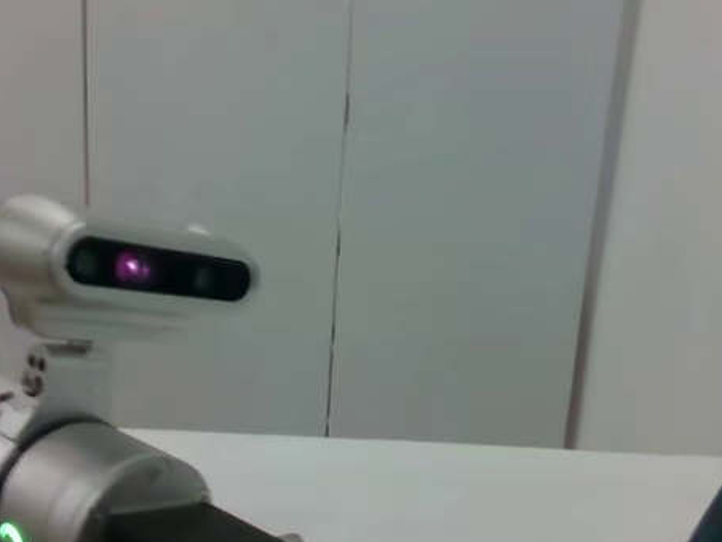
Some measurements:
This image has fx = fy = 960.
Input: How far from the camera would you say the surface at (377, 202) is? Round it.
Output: 1.3 metres
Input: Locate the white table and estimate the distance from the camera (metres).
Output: (494, 514), 0.6 metres
